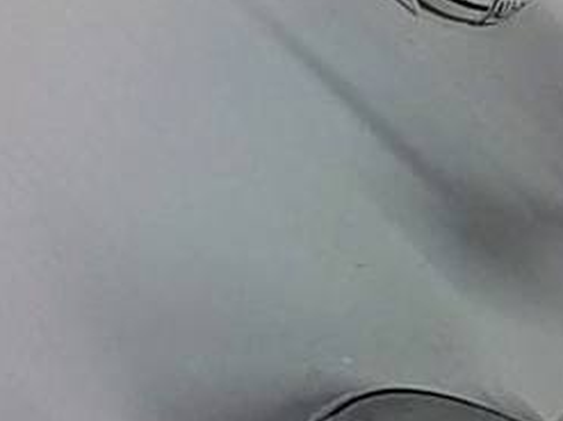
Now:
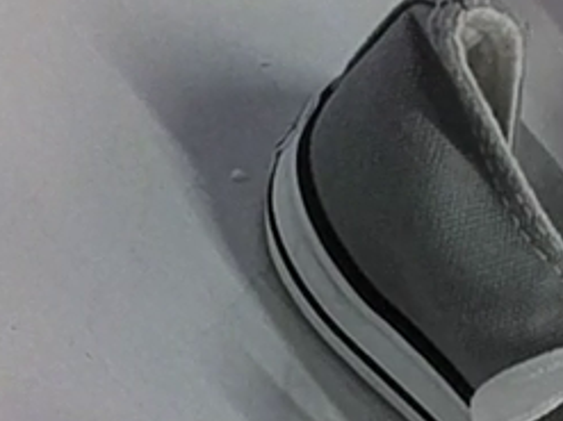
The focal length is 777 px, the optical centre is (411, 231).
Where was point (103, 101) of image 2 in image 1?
[238, 309]
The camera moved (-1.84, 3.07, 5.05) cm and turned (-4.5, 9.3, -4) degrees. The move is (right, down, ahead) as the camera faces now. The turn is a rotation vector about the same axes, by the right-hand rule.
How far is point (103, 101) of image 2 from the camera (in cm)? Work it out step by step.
Match in image 1: (238, 309)
Lens distortion: too large to triangulate
Estimated depth ≈ 16.5 cm
